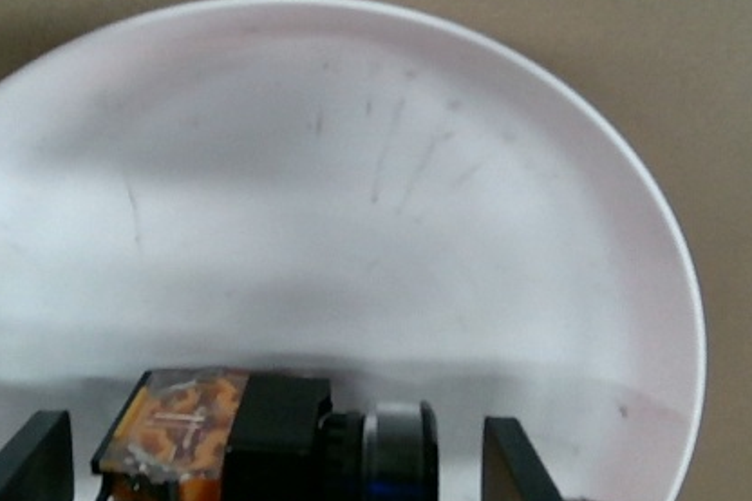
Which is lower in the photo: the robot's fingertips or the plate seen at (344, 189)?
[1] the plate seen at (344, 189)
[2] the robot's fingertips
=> 2
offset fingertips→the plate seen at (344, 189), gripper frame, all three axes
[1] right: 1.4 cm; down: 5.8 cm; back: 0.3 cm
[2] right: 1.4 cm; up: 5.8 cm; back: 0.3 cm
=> 2
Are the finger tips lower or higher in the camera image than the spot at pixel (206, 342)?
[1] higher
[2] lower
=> 2
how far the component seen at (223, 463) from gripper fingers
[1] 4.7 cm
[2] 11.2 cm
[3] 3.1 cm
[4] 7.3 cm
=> 3
